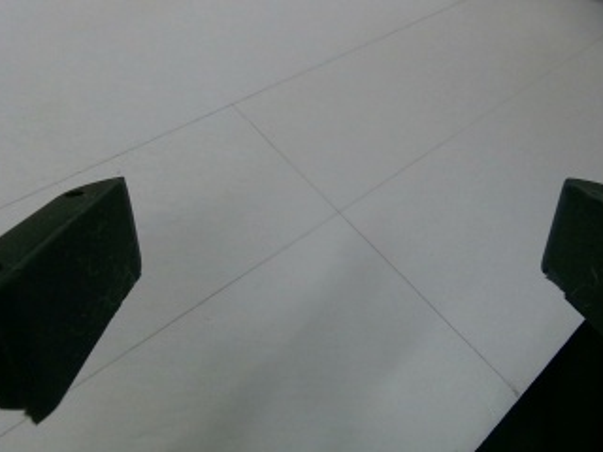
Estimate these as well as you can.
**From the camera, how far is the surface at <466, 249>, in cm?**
19.2 cm.

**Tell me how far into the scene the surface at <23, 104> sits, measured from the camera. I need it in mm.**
224 mm.

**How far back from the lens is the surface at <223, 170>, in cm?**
20.9 cm.

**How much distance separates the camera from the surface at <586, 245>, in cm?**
7.6 cm.

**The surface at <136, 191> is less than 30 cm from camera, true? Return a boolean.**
True

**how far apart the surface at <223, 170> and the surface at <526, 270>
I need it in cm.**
15.5 cm.

